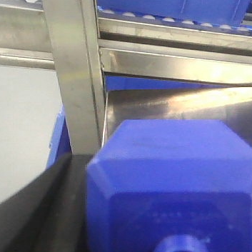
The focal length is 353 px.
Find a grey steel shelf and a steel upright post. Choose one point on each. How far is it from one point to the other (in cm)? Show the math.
Grey steel shelf: at (235, 60), depth: about 56.7 cm
Steel upright post: at (75, 60), depth: about 49.6 cm
Gap in the image plane: about 23.8 cm
Depth gap = 56.7 - 49.6 = 7.1 cm
Total distance = sqrt(gap in the image plane^2 + depth gap^2) = sqrt(23.8^2 + 7.1^2) = 24.8 cm
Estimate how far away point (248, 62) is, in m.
0.572
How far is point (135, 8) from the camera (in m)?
0.598
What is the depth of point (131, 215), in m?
0.073
